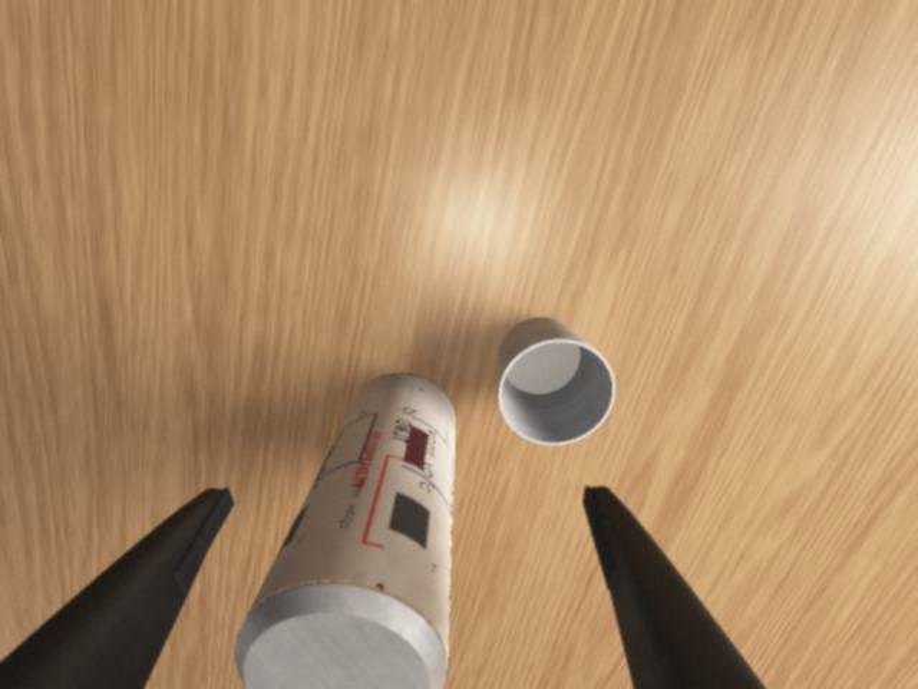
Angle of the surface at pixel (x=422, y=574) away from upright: 0°
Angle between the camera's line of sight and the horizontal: 71°
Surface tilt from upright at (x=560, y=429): 3°
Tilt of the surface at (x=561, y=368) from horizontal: 0°
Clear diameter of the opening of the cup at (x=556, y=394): 4 centimeters
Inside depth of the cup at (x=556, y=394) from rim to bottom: 4 centimeters
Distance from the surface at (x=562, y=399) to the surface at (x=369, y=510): 12 centimeters
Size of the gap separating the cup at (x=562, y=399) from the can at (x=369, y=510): 3 centimeters
